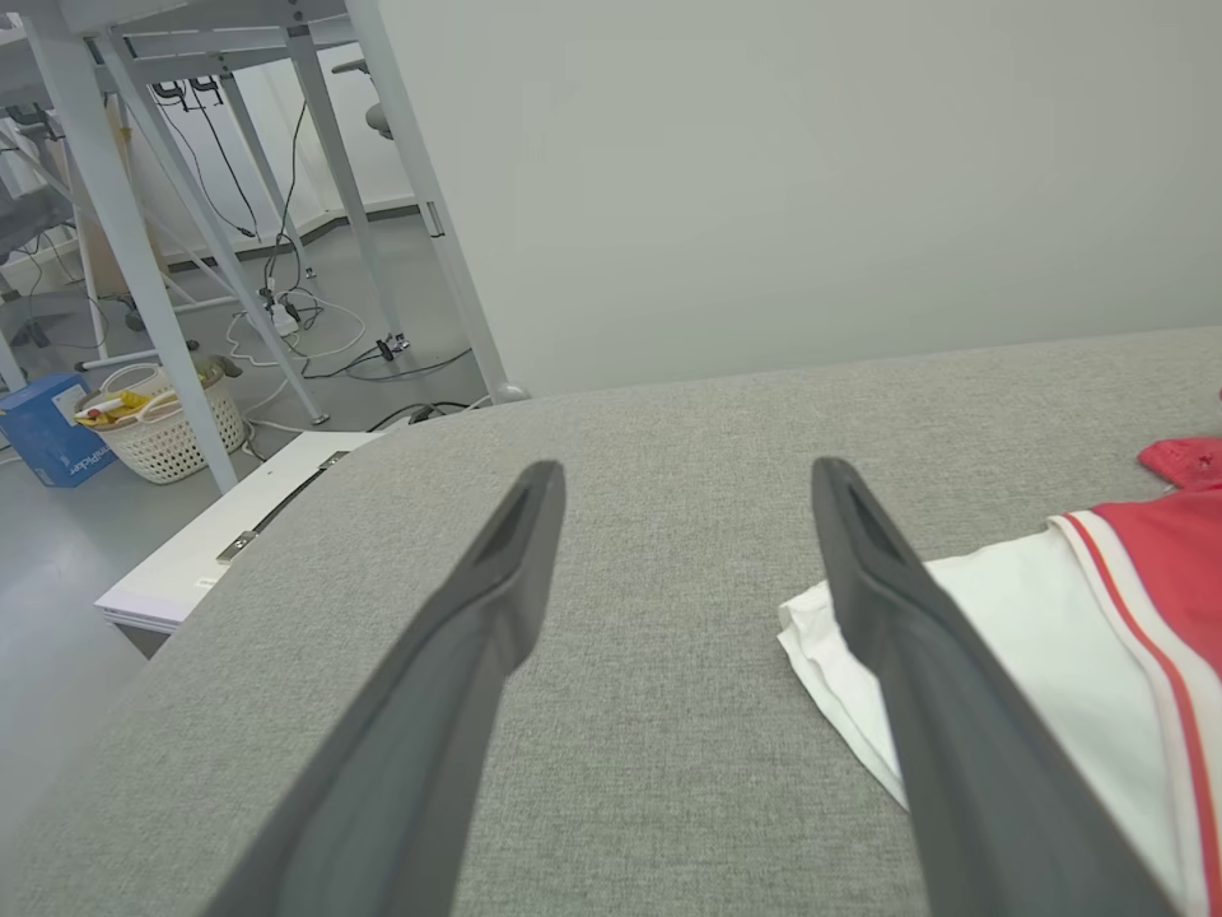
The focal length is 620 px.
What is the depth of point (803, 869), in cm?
17.1
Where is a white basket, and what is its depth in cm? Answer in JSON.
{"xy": [162, 426], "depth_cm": 112.7}
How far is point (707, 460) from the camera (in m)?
0.333
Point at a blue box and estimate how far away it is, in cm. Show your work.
Position in the image: (47, 426)
Opposite edges: (28, 384), (83, 482)
Apparent size = sqrt((83 - 28)**2 + (482 - 384)**2) = 112 px
Actual size ~ 21.9 cm
Depth = focal length * actual size / apparent size = 620 * 21.9 / 112 = 121.2 cm
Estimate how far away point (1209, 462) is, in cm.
25.1
